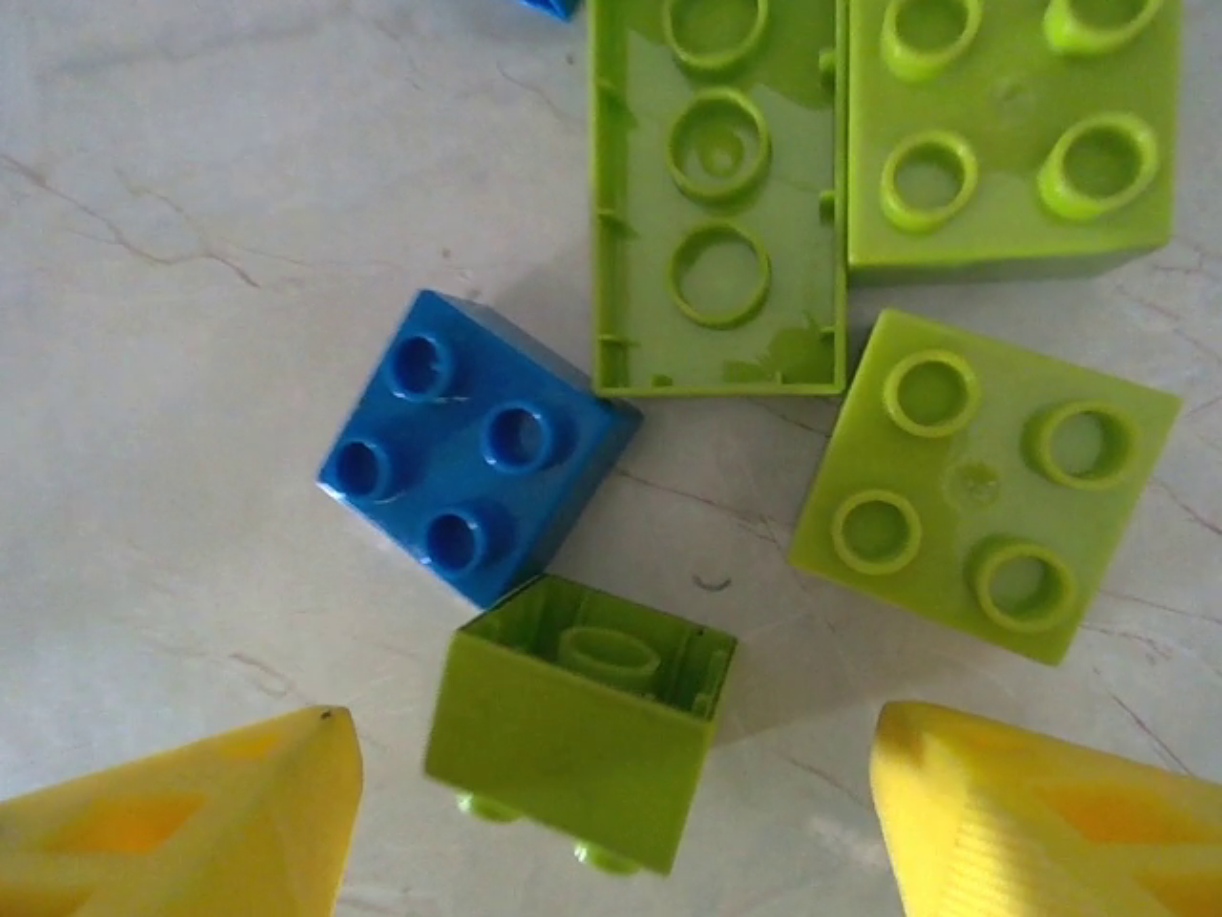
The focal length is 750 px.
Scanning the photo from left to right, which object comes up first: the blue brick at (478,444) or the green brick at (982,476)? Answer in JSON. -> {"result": "the blue brick"}
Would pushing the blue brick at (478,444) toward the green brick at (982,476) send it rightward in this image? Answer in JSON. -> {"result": "yes"}
